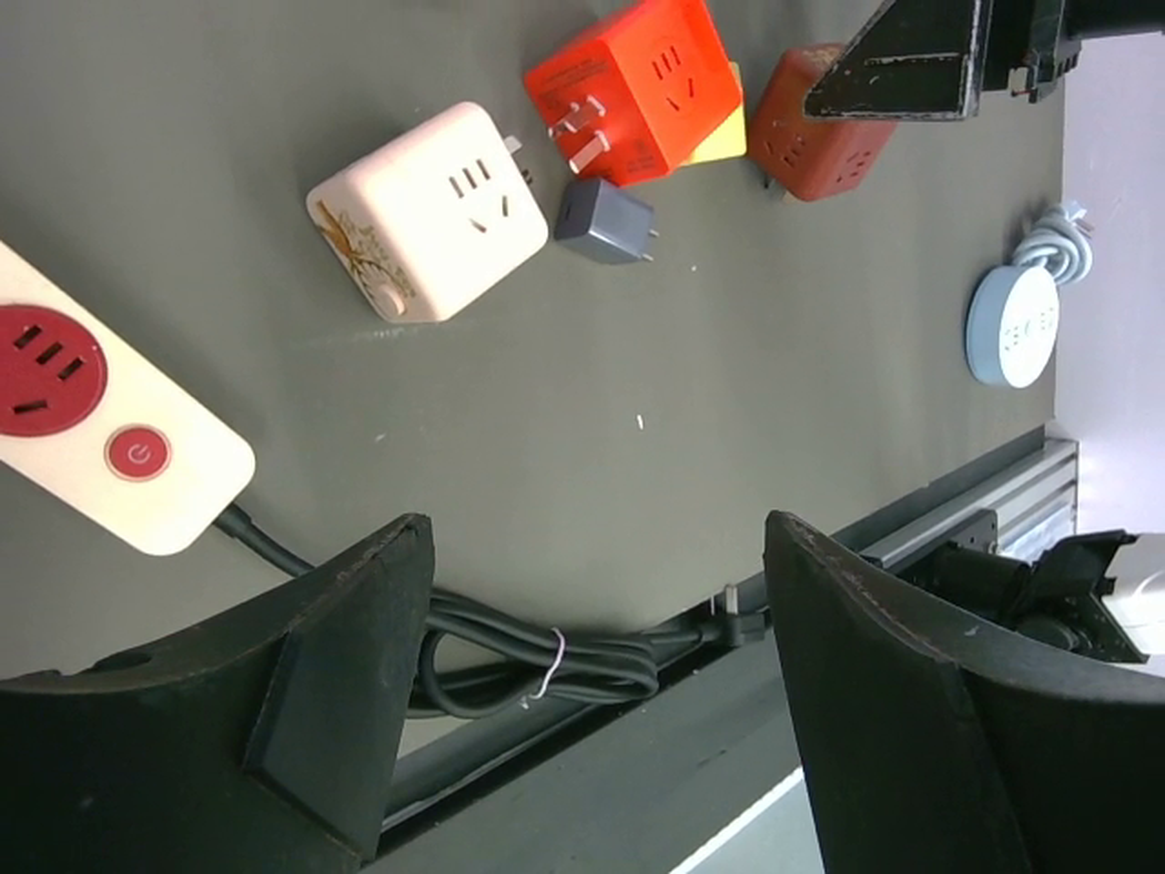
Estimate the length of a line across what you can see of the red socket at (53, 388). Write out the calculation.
Real span ~ 3.5 cm
Endpoints: (53, 310), (53, 434)
Apparent span = 434 - 310 = 124 px
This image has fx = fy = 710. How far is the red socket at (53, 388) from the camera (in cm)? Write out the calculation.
Distance = focal length * real span / apparent span = 710 * 3.5 / 124 = 20.0 cm
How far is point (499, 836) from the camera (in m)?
0.35
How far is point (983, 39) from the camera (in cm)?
28.0
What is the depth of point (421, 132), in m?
0.23
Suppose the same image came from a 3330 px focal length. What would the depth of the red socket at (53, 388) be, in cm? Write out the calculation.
Distance = focal length * real span / apparent span = 3330 * 3.5 / 124 = 94.0 cm
